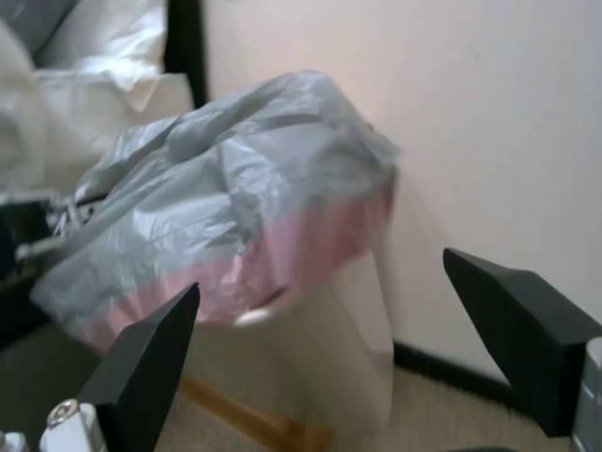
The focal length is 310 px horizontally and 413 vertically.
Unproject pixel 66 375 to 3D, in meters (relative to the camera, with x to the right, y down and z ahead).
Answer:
(-0.478, 0.220, 0.613)

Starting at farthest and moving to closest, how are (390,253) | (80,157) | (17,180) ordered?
(390,253) → (80,157) → (17,180)

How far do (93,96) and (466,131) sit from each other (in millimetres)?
727

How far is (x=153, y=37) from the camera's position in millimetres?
704

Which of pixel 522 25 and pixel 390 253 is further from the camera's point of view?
pixel 390 253

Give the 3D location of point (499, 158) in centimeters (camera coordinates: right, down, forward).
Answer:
(36.7, -10.0, 56.1)

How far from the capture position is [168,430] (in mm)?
612

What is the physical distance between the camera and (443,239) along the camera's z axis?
0.64 metres

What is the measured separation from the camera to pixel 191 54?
2.625ft

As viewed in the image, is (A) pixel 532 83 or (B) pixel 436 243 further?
(B) pixel 436 243

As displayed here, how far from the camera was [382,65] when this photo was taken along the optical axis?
0.62 meters

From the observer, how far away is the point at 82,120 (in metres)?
0.57

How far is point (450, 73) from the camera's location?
1.866ft

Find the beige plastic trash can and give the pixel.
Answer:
(338,339)

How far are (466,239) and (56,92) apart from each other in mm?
807

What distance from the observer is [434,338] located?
2.322 ft

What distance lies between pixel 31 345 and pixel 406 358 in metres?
0.79

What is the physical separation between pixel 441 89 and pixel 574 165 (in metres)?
0.24
